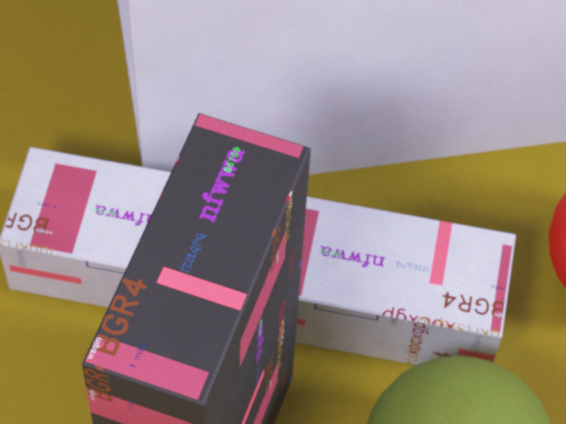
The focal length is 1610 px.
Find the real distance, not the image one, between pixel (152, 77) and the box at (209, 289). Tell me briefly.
The direct distance between pixel (152, 77) and the box at (209, 289) works out to 0.162 metres.
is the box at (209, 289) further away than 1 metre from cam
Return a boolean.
false
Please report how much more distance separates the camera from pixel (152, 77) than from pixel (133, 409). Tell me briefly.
From the viewpoint, pixel (152, 77) is farther than pixel (133, 409) by approximately 0.138 metres.
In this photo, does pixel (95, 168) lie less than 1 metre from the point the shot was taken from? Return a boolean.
true
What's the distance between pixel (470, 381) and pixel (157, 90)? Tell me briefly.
In the real scene, pixel (470, 381) and pixel (157, 90) are separated by 0.163 metres, point to point.
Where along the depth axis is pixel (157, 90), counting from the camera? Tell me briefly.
The distance from the camera to pixel (157, 90) is 0.615 metres.
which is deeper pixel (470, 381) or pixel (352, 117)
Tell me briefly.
As for pixel (470, 381) and pixel (352, 117), the farther away is pixel (352, 117).
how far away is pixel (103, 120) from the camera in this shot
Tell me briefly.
Pixel (103, 120) appears at a camera distance of 0.698 metres.
